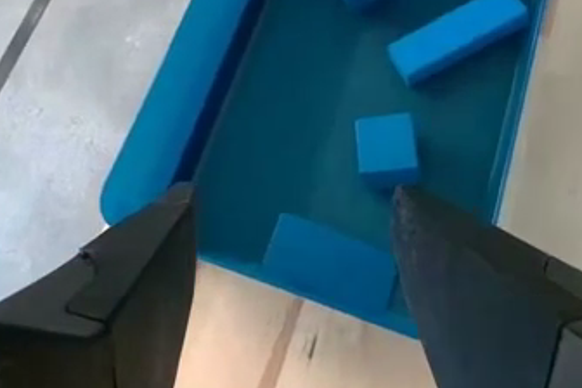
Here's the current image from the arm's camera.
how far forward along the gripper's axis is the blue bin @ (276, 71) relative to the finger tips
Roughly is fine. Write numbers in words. twenty-five centimetres
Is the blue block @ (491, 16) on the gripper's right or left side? right
